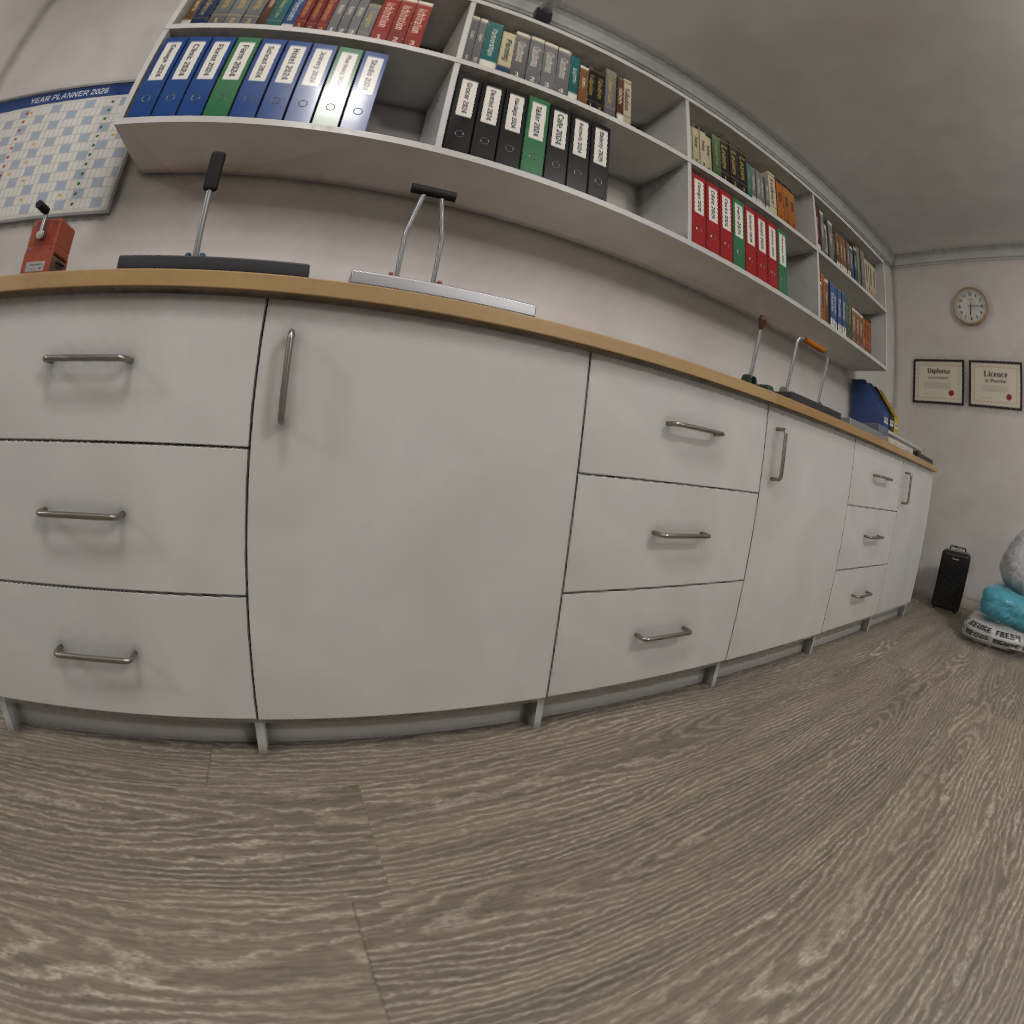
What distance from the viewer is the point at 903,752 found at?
84.8 cm

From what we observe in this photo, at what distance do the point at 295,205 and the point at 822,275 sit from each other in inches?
90.28

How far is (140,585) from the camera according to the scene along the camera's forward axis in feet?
2.04

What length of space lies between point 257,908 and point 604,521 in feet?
3.03

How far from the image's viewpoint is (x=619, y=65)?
3.899ft

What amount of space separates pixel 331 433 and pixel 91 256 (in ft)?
3.82

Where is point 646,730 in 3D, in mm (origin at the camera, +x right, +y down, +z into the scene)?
(322, 523, 1042)

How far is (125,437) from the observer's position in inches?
22.87

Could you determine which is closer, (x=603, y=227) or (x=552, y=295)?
(x=603, y=227)

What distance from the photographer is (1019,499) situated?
190.2cm

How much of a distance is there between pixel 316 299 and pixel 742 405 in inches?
39.42

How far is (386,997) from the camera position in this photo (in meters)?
0.34

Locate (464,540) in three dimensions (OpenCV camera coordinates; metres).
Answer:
(-0.085, 0.051, 0.857)

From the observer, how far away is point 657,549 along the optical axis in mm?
1056

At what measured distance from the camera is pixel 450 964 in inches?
16.11

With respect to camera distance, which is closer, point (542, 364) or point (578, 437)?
point (542, 364)

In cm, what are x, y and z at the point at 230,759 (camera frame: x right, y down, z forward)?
(-53.7, 47.2, 72.5)

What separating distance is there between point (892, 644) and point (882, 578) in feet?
1.01

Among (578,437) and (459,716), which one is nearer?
(578,437)

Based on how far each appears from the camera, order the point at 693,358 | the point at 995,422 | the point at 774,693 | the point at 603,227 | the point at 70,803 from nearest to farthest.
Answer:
the point at 70,803 → the point at 774,693 → the point at 603,227 → the point at 693,358 → the point at 995,422

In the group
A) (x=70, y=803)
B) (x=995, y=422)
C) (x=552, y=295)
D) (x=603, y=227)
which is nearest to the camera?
(x=70, y=803)

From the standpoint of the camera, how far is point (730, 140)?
149.7cm

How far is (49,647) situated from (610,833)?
3.441 ft
